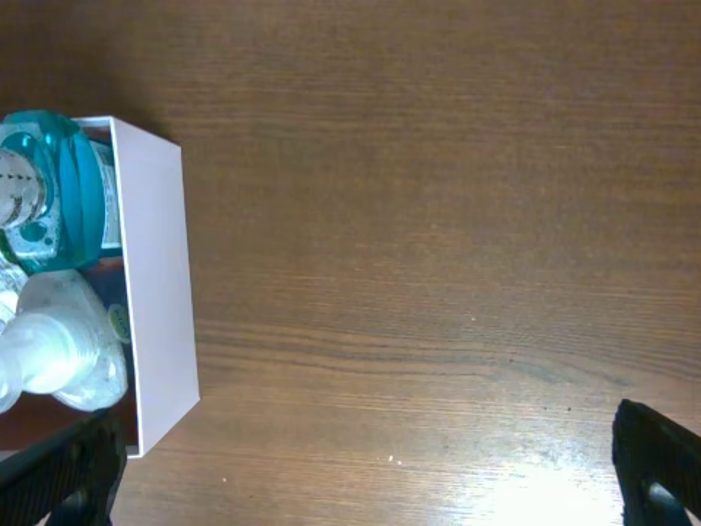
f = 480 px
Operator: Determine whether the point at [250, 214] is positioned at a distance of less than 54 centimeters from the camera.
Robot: yes
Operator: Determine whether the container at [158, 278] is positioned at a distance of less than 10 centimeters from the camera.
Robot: no
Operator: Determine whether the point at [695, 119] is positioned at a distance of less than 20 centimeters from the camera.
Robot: no
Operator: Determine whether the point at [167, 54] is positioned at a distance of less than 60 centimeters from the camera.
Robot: yes
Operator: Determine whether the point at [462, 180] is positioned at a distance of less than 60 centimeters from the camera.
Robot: yes
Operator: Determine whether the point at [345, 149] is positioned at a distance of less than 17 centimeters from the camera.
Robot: no
